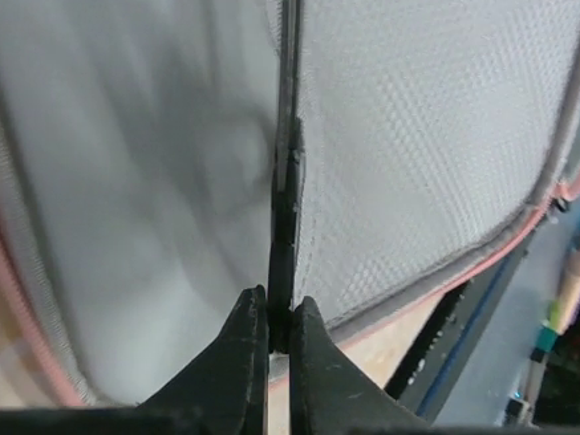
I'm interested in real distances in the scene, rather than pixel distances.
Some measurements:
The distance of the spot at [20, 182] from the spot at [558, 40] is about 7 inches.
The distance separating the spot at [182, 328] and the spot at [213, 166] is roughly 2 inches.
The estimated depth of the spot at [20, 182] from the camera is 5 inches.
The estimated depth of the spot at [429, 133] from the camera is 8 inches.
